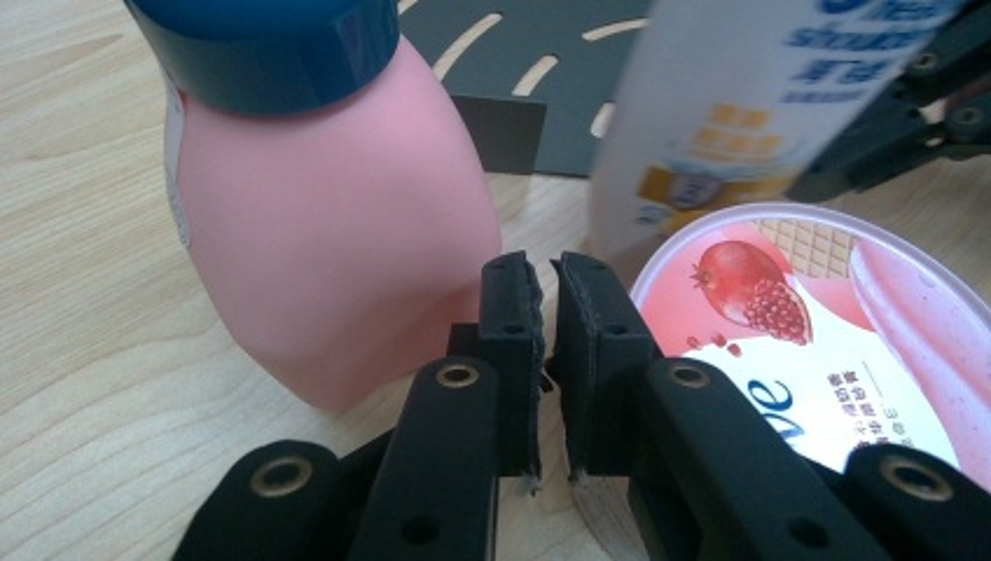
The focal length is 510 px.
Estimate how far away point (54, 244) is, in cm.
18.8
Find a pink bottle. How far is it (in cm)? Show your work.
Pixel: (335, 211)
Opposite edges: (181, 232), (448, 98)
Apparent size = sqrt((448 - 181)^2 + (232 - 98)^2) = 299 px
True size ≈ 5.8 cm
Distance from the camera = focal length * true size / apparent size = 510 * 5.8 / 299 = 9.9 cm
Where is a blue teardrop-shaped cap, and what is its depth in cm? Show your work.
Pixel: (267, 57)
Opposite edges: (157, 57), (391, 57)
Apparent size = 391 - 157 = 234 px
True size ≈ 3.4 cm
Distance from the camera = focal length * true size / apparent size = 510 * 3.4 / 234 = 7.4 cm
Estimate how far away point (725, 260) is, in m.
0.123
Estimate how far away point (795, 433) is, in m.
0.103
